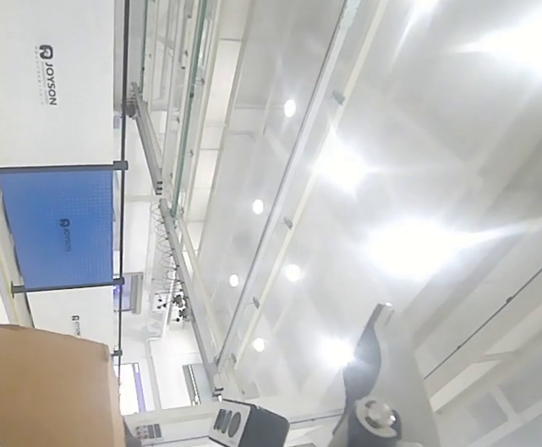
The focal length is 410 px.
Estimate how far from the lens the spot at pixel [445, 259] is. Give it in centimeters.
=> approximately 495 cm
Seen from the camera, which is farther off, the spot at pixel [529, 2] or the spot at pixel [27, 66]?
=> the spot at pixel [529, 2]
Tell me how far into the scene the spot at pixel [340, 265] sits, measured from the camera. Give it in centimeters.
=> approximately 580 cm
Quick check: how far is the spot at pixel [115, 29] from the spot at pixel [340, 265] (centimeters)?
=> approximately 409 cm
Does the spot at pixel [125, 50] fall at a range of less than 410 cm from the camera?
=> yep
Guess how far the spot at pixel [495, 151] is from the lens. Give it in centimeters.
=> approximately 431 cm
